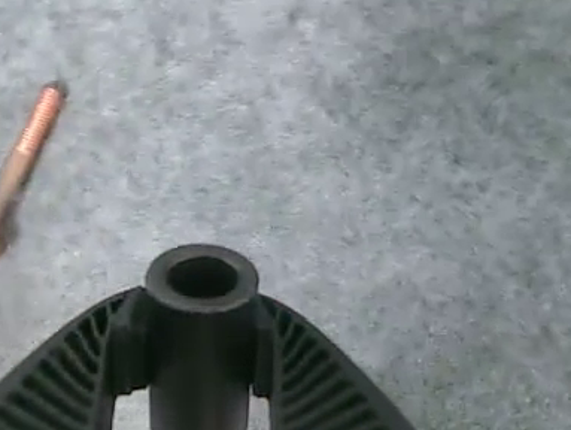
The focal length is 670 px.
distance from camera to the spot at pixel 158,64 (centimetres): 26.5
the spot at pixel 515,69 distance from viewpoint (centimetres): 24.6
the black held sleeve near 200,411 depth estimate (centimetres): 12.6
